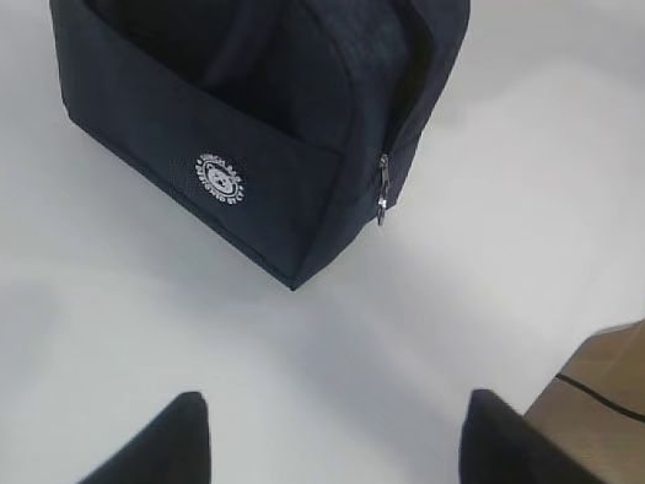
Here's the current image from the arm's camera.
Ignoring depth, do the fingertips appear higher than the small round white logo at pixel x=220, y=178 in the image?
no
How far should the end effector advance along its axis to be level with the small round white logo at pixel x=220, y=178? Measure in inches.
about 9.9 in
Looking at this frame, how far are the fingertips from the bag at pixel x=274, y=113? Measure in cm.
about 21.5 cm
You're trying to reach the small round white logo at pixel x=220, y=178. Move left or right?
left
